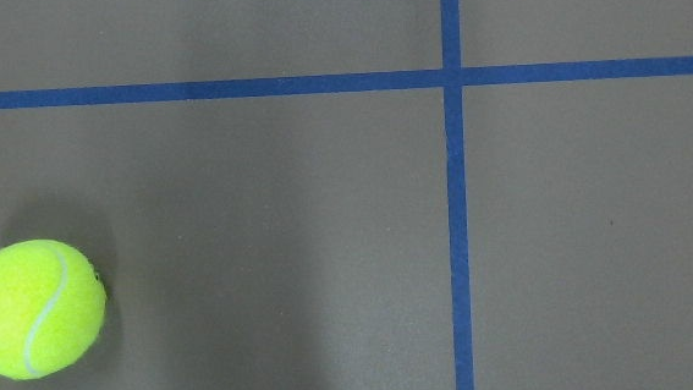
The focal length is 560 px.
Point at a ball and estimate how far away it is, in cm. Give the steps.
Pixel: (31, 314)
Edges: (1, 249), (60, 368)
Apparent span = sqrt((60 - 1)^2 + (368 - 249)^2) = 133 px
Actual span: about 6.6 cm
Distance from the camera = focal length * actual span / apparent span = 560 * 6.6 / 133 = 27.8 cm
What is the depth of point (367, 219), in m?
0.321
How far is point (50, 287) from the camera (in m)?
0.271
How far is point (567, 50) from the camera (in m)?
0.314
